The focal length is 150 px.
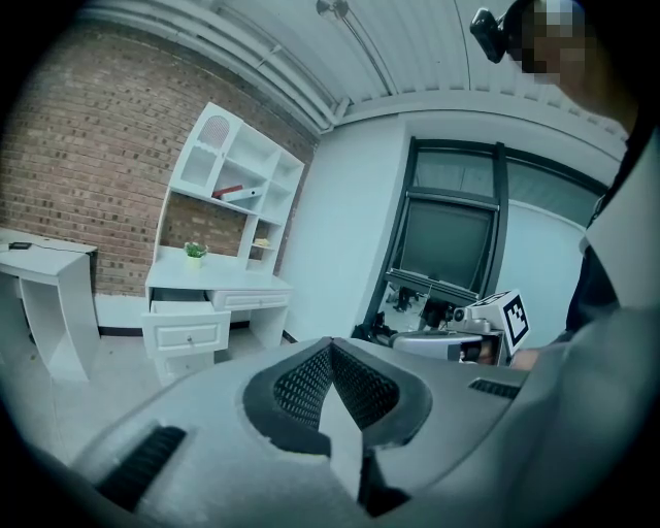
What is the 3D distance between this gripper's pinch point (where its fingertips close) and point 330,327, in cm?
138.6

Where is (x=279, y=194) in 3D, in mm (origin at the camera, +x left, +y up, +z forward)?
(513, 682, 1494)

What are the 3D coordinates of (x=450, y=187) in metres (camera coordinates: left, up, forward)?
(-1.191, 0.729, 1.236)

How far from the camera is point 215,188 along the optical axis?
1060mm

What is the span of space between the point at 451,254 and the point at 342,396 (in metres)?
1.551

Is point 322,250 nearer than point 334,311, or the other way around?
point 334,311

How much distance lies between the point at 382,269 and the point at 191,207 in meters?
1.764

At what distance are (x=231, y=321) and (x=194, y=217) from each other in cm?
112.5

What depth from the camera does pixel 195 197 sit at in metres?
0.991

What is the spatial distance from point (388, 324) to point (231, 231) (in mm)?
1828

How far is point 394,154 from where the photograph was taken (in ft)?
3.986

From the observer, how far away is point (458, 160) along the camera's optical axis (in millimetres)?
1177

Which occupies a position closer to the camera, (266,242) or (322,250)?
(266,242)

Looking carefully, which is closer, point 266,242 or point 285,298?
point 285,298

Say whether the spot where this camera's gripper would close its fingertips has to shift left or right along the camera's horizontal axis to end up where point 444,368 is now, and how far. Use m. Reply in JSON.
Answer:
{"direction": "right", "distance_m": 0.046}

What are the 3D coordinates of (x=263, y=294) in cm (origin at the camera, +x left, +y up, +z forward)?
(47.7, -24.4, 105.8)

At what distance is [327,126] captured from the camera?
1479mm

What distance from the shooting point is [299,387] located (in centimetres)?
6.5

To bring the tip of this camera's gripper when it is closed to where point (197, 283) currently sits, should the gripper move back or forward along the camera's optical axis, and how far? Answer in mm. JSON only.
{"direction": "forward", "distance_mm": 624}

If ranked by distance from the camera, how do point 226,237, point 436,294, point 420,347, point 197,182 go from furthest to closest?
point 226,237 → point 436,294 → point 197,182 → point 420,347

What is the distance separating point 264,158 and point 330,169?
0.724m

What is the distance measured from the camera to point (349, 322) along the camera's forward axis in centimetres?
127.5

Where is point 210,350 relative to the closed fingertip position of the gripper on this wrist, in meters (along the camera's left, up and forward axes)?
(0.583, -0.380, 0.473)

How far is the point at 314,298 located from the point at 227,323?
943 mm

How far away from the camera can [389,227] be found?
4.294 feet

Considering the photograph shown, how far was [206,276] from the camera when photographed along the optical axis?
2.832ft

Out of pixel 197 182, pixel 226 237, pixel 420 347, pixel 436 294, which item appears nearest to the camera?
pixel 420 347
